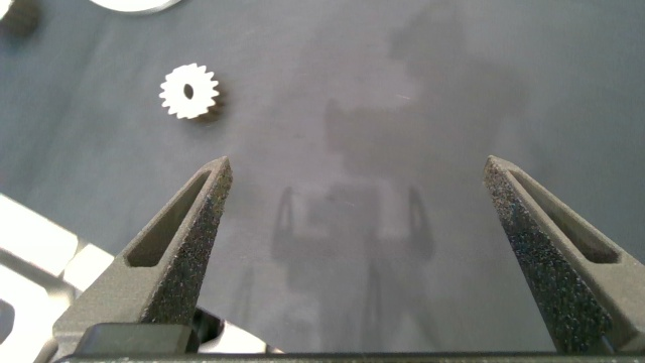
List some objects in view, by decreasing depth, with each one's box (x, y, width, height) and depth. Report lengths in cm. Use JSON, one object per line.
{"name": "white plastic part", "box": [0, 265, 69, 97], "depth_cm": 29.4}
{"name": "white plastic part", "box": [0, 195, 78, 81], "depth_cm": 29.3}
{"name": "white gear", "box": [159, 64, 60, 55], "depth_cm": 26.2}

